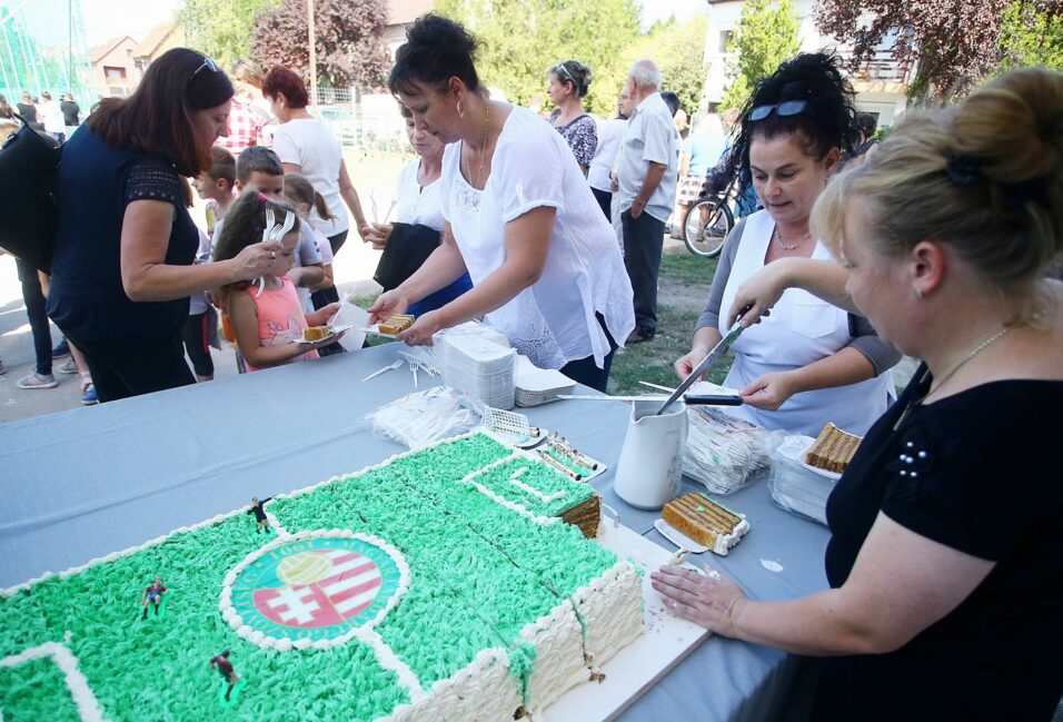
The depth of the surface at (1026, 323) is 82 centimetres.
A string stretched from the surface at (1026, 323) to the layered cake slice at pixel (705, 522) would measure 54 centimetres.
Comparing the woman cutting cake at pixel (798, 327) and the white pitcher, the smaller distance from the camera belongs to the white pitcher.
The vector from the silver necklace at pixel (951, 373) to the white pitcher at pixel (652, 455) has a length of 48 centimetres.
